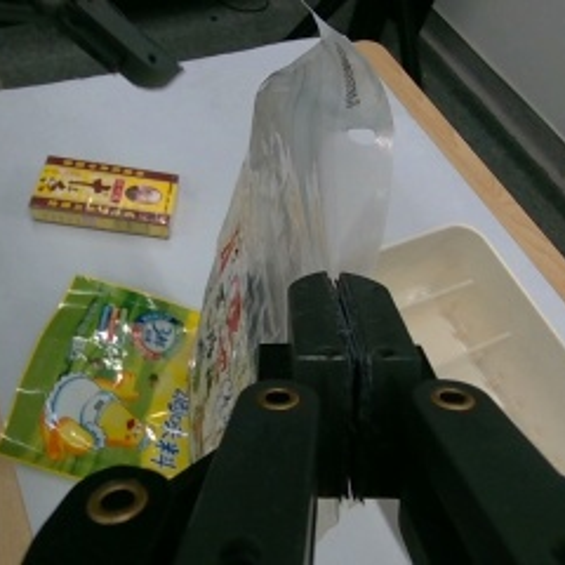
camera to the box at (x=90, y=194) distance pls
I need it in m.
Somewhere near 0.449 m.
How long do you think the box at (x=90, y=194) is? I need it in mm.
That's around 122 mm.
